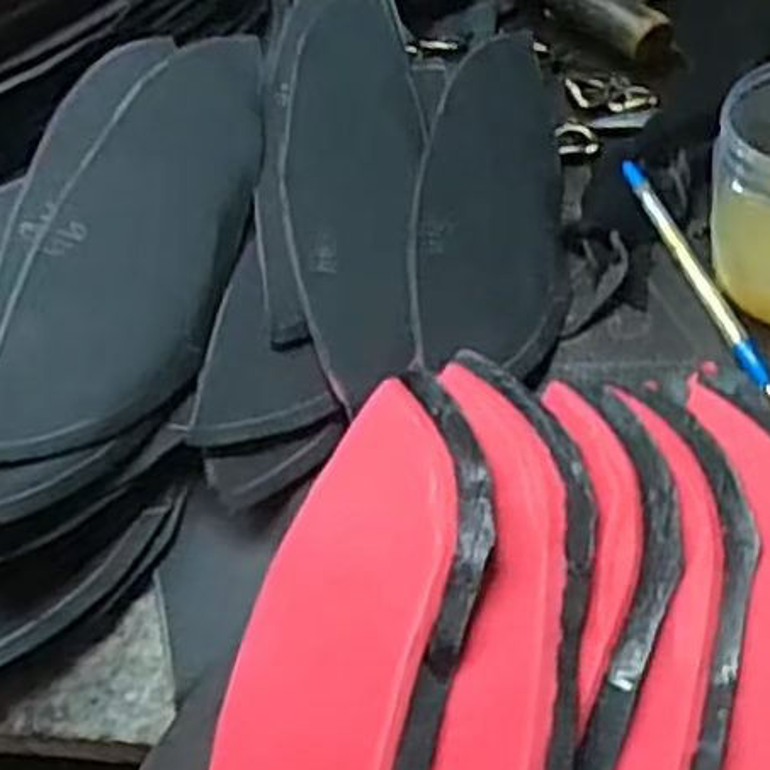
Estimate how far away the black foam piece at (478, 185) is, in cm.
49.7
